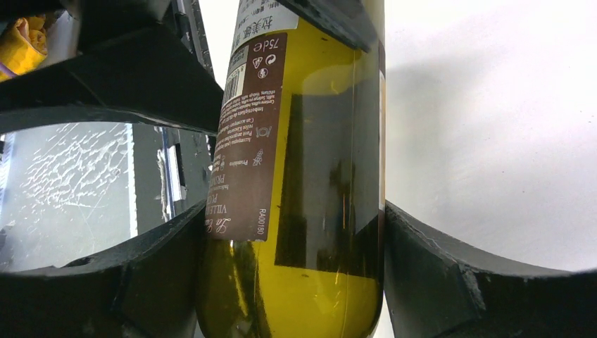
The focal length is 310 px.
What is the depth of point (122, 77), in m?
0.144
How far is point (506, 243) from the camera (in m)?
0.171
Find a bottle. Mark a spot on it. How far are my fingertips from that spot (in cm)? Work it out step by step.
Where the fingertips would meet: at (293, 204), depth ≈ 15.0 cm
Bottle: at (291, 276), depth ≈ 9.2 cm
Ahead = object depth - fingertip depth = 9.2 - 15.0 = -5.8 cm
Right of the fingertips ≈ 0.0 cm
Down from the fingertips ≈ 1.5 cm
Total distance = √(ahead² + right² + down²) = √((-5.8)² + 0.0² + 1.5²) = 6.0 cm
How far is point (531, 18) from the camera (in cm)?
20.0
